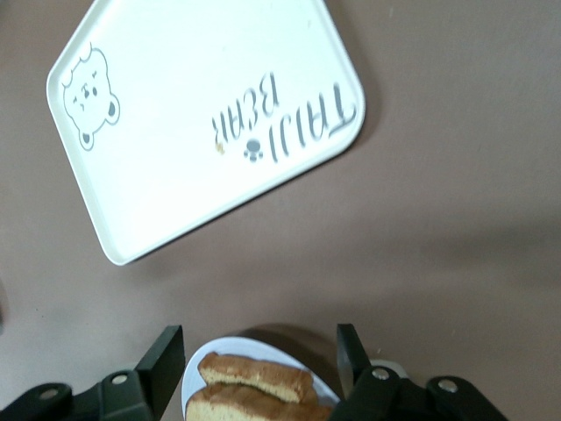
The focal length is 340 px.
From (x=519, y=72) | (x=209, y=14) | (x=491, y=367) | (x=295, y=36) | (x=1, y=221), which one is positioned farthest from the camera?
(x=1, y=221)

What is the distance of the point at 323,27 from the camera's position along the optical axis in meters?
0.242

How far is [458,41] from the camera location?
7.94 inches

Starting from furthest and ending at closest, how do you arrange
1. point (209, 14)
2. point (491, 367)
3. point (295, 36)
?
point (209, 14) > point (295, 36) > point (491, 367)

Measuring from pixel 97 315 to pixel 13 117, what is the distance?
34.0 cm

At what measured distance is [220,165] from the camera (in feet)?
1.035

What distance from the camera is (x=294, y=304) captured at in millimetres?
300

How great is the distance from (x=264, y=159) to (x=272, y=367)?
170 mm

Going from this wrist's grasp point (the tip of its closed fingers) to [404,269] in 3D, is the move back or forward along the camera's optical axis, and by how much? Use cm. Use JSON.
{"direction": "forward", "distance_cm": 7.8}

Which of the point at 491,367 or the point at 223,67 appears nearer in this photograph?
the point at 491,367

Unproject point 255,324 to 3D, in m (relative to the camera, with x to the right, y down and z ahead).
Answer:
(-0.026, 0.110, 0.330)

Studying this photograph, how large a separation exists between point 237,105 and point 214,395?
24.7cm

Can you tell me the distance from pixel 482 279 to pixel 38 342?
0.765m

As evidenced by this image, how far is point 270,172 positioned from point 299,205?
3.8 centimetres

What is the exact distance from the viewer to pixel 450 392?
0.097 m

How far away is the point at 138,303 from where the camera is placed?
0.433m

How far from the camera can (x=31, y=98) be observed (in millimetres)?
490

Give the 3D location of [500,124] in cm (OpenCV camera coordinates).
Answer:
(12.8, -5.2, 19.7)

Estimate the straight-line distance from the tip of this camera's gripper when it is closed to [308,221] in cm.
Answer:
13.0

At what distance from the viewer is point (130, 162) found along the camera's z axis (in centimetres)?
38.9

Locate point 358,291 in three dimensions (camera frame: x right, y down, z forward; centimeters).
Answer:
(6.0, 6.2, 26.4)

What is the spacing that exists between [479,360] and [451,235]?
0.086 m

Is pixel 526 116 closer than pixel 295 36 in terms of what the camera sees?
Yes

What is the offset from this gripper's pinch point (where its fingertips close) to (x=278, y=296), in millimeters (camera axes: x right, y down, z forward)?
(7, 18, 145)

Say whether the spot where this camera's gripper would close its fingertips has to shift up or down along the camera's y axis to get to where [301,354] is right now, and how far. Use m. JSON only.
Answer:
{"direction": "down", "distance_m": 0.070}

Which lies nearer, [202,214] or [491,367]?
[491,367]

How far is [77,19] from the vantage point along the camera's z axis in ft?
1.311
